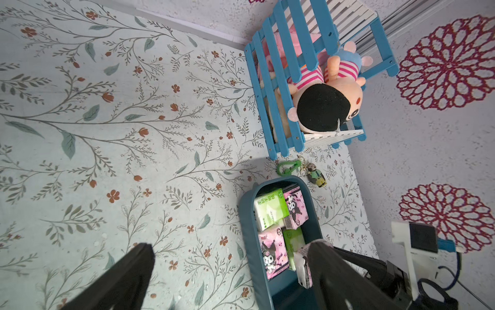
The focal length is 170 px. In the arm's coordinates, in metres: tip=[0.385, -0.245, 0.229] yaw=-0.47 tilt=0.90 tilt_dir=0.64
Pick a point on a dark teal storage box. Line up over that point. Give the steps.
Dark teal storage box: at (279, 293)
Spot straight below the gripper: (166, 225)
Error right in the image ≈ 0.234 m
Error up in the image ≈ -0.129 m
Image right, in the arm's axes = (cos(yaw), sin(yaw)) = (cos(-0.47), sin(-0.47)) = (0.892, -0.453)
Image up, in the arm's axes = (-sin(yaw), cos(yaw)) = (0.453, 0.892)
Move = error right × image right + error up × image up = 0.234 × (0.892, -0.453) + (-0.129) × (0.453, 0.892) = (0.150, -0.221) m
New position = tip + move = (0.385, -0.245) + (0.150, -0.221) = (0.535, -0.466) m
Distance to move = √(0.150² + (-0.221)²) = 0.267 m
Lined up before moving (within 0.02 m)? 0.267 ≥ 0.02, so no
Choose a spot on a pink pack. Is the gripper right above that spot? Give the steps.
Pink pack: at (274, 251)
Spot straight below the gripper: (166, 225)
Error right in the image ≈ 0.175 m
Error up in the image ≈ -0.042 m
Image right, in the arm's axes = (cos(yaw), sin(yaw)) = (cos(-0.47), sin(-0.47)) = (0.892, -0.453)
Image up, in the arm's axes = (-sin(yaw), cos(yaw)) = (0.453, 0.892)
Move = error right × image right + error up × image up = 0.175 × (0.892, -0.453) + (-0.042) × (0.453, 0.892) = (0.137, -0.117) m
New position = tip + move = (0.385, -0.245) + (0.137, -0.117) = (0.522, -0.362) m
Distance to move = √(0.137² + (-0.117)²) = 0.180 m
Lined up (within 0.02 m)? 0.180 ≥ 0.02, so no
